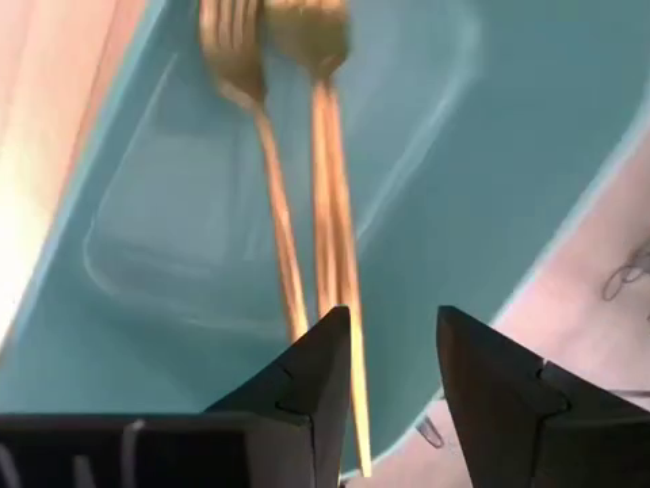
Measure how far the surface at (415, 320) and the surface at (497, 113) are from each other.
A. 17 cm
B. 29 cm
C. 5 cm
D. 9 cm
D. 9 cm
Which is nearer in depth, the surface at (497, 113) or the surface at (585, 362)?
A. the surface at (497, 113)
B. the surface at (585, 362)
A. the surface at (497, 113)
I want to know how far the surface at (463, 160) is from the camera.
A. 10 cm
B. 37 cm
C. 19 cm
C. 19 cm
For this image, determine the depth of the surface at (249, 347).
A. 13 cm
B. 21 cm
B. 21 cm
